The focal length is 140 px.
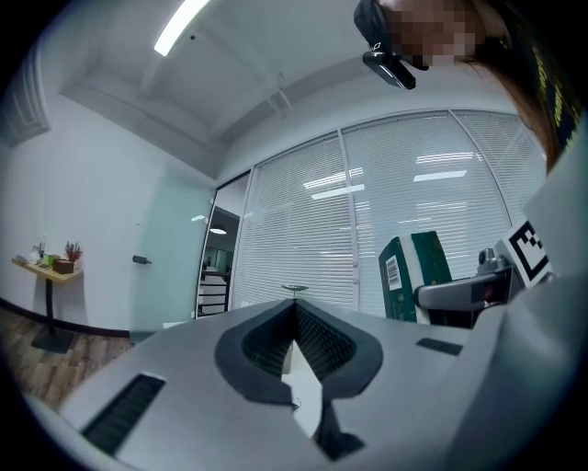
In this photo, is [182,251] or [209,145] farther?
[209,145]

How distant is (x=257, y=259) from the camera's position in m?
1.24

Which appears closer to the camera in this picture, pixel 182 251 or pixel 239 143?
pixel 182 251

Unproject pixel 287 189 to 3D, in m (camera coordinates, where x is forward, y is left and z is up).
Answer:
(1.325, 0.067, 0.443)

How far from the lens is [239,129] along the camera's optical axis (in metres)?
2.27

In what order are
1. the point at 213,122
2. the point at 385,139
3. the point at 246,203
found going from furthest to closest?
the point at 213,122 > the point at 246,203 > the point at 385,139

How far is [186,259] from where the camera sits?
1672 millimetres

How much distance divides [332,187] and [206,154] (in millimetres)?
2479

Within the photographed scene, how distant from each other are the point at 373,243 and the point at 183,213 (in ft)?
7.62

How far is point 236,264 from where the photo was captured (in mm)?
1358

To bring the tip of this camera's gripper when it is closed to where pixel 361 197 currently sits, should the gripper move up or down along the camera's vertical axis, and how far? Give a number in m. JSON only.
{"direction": "up", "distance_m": 0.316}

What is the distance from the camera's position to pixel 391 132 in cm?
90.8

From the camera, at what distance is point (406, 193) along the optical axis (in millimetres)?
759

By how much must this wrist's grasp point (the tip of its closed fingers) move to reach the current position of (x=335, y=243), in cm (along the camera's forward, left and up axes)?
(81.9, -28.0, -1.1)

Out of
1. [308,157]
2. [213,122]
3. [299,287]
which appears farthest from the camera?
[213,122]

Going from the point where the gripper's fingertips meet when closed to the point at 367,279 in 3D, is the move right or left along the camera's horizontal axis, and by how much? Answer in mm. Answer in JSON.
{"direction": "right", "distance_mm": 435}

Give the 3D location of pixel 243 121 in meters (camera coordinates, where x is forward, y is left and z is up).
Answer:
(2.133, 0.952, 2.138)

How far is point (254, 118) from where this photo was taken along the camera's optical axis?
6.824 ft

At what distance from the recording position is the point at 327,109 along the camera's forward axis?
1363 mm

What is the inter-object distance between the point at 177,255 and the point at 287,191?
171.2 centimetres

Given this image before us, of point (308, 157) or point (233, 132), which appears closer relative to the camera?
point (308, 157)

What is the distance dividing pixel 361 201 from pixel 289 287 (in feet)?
2.49

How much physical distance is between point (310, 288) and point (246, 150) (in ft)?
7.36

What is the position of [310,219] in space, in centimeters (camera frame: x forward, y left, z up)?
(109.3, -12.9, 11.6)

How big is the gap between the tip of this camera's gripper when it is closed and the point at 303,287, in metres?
0.77

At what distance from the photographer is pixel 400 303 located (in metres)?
0.13

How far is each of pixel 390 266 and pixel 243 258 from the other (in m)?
1.35
